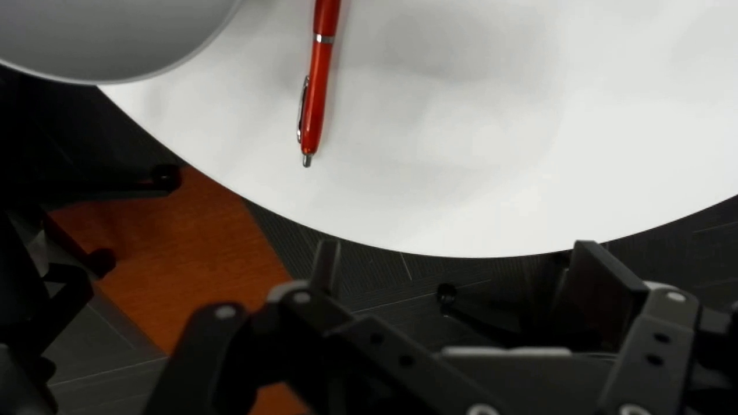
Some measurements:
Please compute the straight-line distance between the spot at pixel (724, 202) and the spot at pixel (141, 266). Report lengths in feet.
5.7
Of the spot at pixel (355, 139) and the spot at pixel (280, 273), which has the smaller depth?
spot at pixel (355, 139)
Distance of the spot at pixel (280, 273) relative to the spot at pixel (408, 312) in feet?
1.5
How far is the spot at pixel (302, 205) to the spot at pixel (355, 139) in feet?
0.2
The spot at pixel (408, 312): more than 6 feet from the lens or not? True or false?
False
